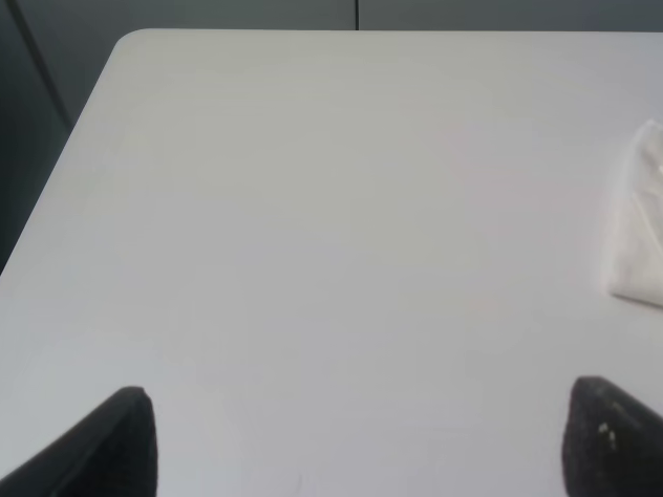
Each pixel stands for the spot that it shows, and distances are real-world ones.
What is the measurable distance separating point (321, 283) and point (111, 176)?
0.20 m

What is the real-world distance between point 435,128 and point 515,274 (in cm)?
16.4

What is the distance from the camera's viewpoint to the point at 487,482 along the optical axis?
360 millimetres

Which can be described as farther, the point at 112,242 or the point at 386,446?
the point at 112,242

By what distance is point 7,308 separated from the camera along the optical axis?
1.423 feet

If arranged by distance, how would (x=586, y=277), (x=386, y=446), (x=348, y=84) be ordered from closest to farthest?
1. (x=386, y=446)
2. (x=586, y=277)
3. (x=348, y=84)

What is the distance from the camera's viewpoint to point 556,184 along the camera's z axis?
1.682 ft

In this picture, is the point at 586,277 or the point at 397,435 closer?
the point at 397,435

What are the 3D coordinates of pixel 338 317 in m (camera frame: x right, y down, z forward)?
(0.005, 0.047, 0.431)

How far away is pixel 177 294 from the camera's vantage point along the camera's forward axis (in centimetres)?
44.2

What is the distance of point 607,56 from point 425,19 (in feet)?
0.69

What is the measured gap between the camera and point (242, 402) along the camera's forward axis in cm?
39.1

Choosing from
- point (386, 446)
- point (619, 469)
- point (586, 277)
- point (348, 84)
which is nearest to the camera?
point (619, 469)

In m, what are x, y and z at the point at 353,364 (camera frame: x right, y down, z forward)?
(0.014, 0.074, 0.408)

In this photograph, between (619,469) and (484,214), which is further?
(484,214)

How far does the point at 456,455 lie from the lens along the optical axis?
37.0cm

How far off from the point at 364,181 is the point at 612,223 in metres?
0.19

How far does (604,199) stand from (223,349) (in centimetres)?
31.5

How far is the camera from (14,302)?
0.44 m

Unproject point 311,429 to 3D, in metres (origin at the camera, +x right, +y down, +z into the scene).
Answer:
(-0.012, 0.108, 0.380)

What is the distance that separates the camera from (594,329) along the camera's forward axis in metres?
0.42

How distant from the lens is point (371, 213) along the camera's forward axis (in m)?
0.49

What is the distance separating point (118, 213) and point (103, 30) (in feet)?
1.24
